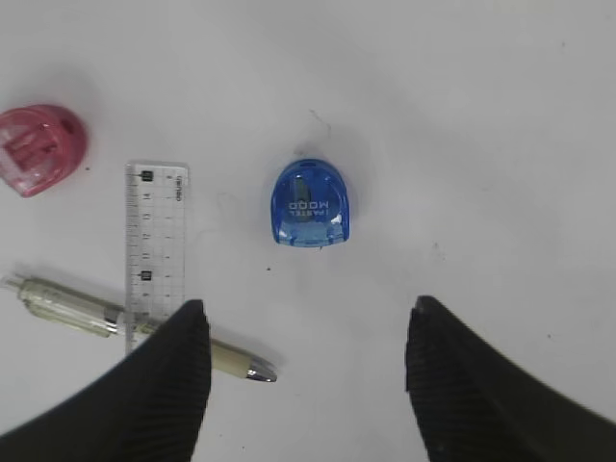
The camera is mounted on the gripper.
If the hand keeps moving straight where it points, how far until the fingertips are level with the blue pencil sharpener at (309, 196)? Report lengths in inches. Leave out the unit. 3.8
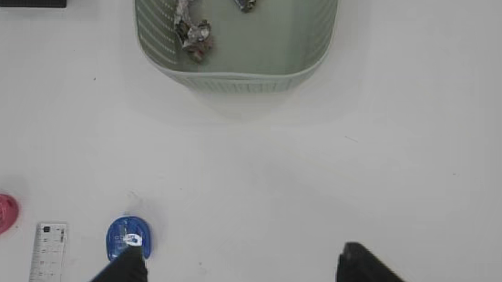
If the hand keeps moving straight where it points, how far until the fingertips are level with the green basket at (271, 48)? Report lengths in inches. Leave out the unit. 12.9
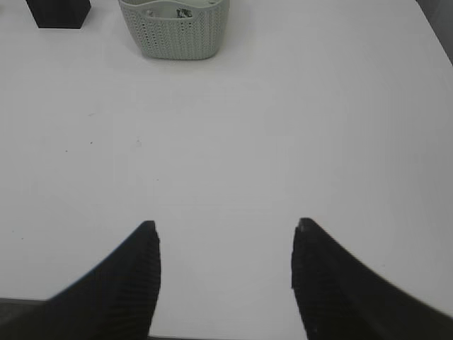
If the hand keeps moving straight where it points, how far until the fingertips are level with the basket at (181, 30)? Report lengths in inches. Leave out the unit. 16.1
